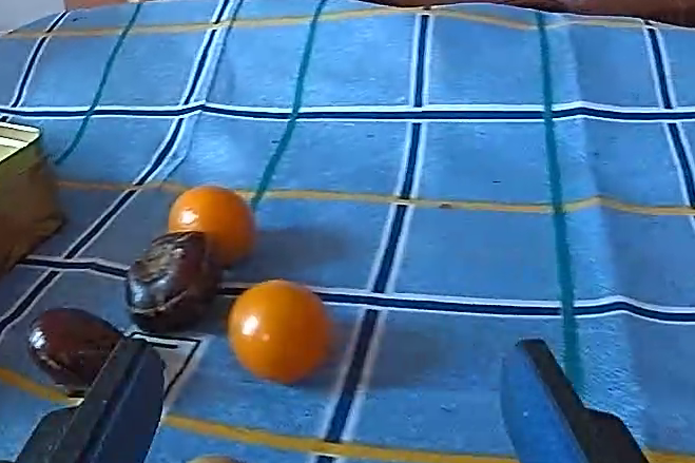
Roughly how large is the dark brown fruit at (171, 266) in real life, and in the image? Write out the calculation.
Actual size ≈ 4.0 cm
Endpoints: (171, 232), (171, 331)
Size in pixels = 331 - 232 = 99 px
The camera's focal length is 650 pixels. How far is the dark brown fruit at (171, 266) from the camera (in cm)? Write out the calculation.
Distance = focal length × actual size / size in pixels = 650 × 4.0 / 99 = 26.3 cm
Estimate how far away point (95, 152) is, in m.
0.408
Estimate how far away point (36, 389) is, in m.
0.221
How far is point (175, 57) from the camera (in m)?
0.453
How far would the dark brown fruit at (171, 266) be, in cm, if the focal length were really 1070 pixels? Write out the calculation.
Distance = focal length × actual size / size in pixels = 1070 × 4.0 / 99 = 43.2 cm
